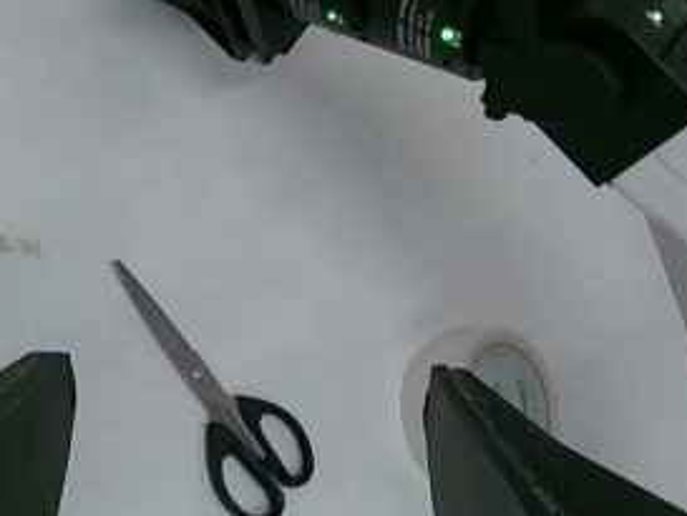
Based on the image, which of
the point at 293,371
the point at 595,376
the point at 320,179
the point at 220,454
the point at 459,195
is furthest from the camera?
the point at 595,376

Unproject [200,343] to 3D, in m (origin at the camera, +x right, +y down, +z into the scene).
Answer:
(-0.076, 0.045, 0.516)

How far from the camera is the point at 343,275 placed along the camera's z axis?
599mm

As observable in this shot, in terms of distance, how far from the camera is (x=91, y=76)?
50.6cm

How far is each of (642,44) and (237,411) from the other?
0.27m

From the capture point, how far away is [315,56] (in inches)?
24.58

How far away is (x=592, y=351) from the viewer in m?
0.76

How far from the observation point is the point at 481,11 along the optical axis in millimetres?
401

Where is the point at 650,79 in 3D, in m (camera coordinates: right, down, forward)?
(0.113, -0.066, 0.374)

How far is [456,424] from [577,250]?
0.67 meters

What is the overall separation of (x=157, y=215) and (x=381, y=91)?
207 millimetres

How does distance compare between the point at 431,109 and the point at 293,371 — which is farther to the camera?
the point at 431,109

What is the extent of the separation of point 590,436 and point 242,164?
34.1 centimetres

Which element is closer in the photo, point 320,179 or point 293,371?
point 293,371

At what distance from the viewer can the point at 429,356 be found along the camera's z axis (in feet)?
2.06

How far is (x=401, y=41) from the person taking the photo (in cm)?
42.6

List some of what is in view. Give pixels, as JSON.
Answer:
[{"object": "white tape roll", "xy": [497, 386]}]

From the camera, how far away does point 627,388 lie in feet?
2.55
